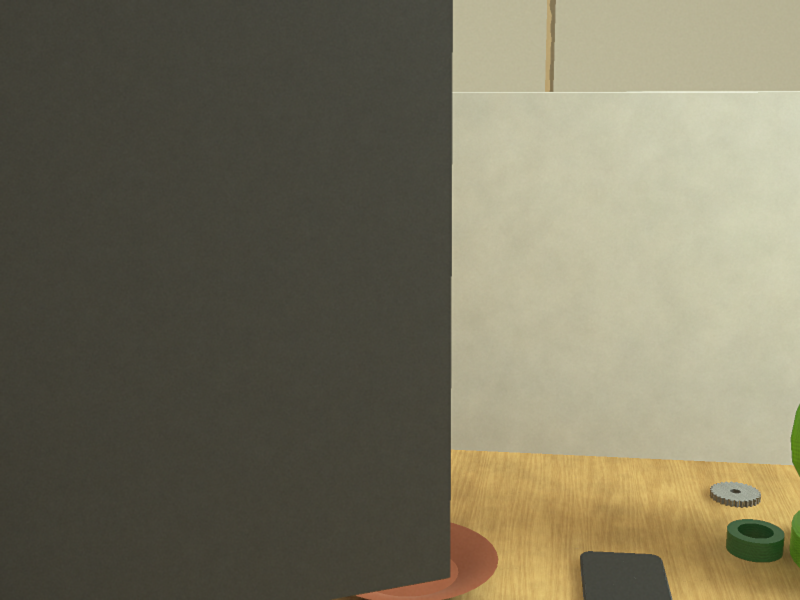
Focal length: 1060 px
How far away does the gear at pixel (735,494) sit from the point where this was shot? Round it. Reply in plain English.
About 108 centimeters from the camera.
Is point (319,412) farther from the camera than point (760,531)?
no
Judging by depth only, is point (50,552) nearer to the viewer than point (623,494)?
yes
From this vantage point, how far off is point (438,597)? Round it. Reply in plain English.
Estimated at 87 centimeters.
How far away from the viewer does point (190,266) sit? Round it. Reply in plain English.
The depth is 53 centimeters.
Point (295,98) — depth? Round it. Reply in plain English.
Estimated at 53 centimeters.
Based on this photo, what's the distance between point (623,494) and the gear at pixel (735,494)? Round it. Reply in plain English.
~11 centimeters
